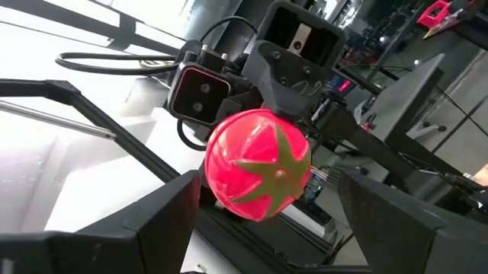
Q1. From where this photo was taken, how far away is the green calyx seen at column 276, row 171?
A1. 10.5 cm from the camera.

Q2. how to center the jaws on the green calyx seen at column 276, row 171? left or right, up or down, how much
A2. 0.1 cm right and 0.5 cm up to line up with the green calyx seen at column 276, row 171.

